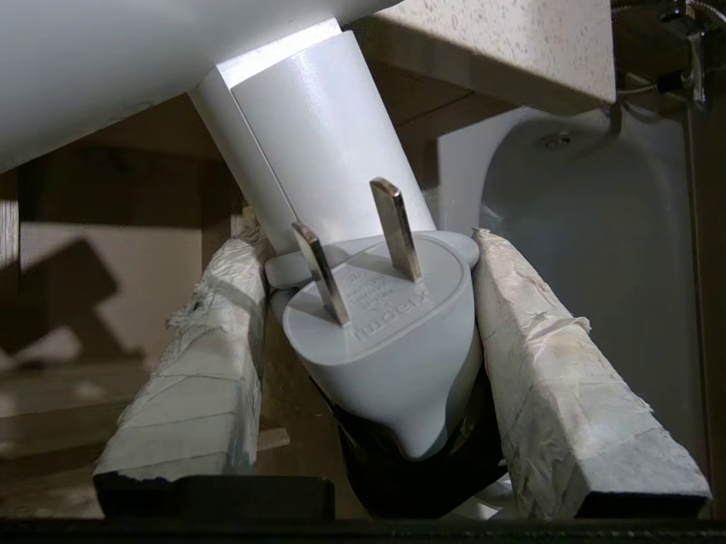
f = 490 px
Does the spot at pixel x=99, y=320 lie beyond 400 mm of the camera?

Yes

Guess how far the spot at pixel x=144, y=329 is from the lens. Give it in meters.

Roughly 0.743 m

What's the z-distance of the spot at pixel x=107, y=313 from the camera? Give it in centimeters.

Roughly 71.0 cm

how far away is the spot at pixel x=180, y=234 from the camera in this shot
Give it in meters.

Roughly 0.797 m

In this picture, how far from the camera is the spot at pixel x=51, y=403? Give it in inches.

Roughly 25.5 in

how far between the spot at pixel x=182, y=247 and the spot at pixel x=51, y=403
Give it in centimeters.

Roughly 30.1 cm

